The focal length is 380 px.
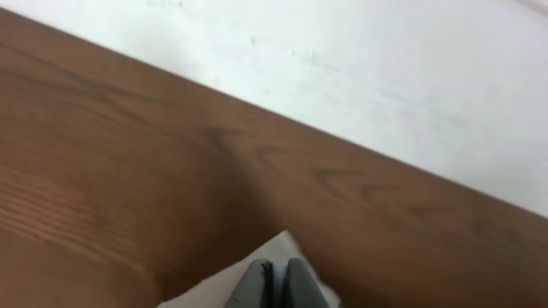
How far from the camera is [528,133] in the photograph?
652mm

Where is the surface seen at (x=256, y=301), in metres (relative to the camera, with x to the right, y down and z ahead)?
(-0.003, 0.028, 0.071)

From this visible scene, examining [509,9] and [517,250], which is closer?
[509,9]

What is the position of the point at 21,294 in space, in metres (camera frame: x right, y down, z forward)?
(-0.289, 0.161, 0.429)

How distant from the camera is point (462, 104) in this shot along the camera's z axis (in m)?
0.628

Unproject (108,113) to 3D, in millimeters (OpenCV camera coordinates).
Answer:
(-264, -65, 597)

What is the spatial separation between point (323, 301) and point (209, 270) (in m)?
0.474

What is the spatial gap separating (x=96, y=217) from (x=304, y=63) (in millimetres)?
389

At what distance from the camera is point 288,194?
628mm

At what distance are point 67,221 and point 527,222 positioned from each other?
85.7 cm

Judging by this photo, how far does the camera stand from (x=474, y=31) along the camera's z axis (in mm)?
530

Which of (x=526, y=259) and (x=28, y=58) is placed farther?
(x=526, y=259)

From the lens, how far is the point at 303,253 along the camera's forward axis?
22.76 inches

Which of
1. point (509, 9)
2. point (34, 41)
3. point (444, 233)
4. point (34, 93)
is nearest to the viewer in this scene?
point (509, 9)

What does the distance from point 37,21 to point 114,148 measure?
29.6cm

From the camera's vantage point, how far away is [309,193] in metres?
0.644

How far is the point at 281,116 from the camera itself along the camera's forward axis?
719mm

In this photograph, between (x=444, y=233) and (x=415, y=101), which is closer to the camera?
(x=415, y=101)

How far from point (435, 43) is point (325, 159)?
26.9 centimetres

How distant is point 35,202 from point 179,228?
7.39 inches

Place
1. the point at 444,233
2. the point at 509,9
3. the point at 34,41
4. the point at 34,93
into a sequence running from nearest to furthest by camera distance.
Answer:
the point at 509,9
the point at 34,93
the point at 34,41
the point at 444,233

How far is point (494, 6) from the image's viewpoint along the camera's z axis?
49.9 cm

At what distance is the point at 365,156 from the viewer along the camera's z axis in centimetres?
73.7
